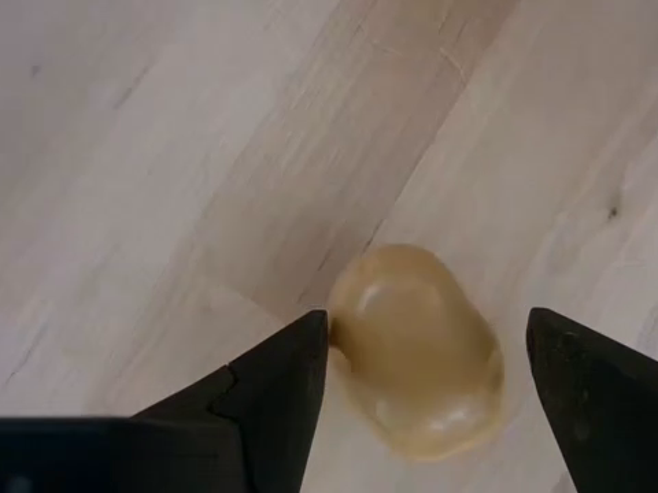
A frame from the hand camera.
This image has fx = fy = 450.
- the spot at pixel (309, 156) depth estimate (inches): 5.3
- depth of the spot at pixel (579, 77) (inches): 5.4
- camera-to-spot at pixel (592, 371) distance (inches): 2.8
- estimated 3D distance, the spot at pixel (592, 371) to the spot at pixel (309, 156) (inches): 3.7
- the spot at pixel (246, 458) camera depth (inches): 2.7
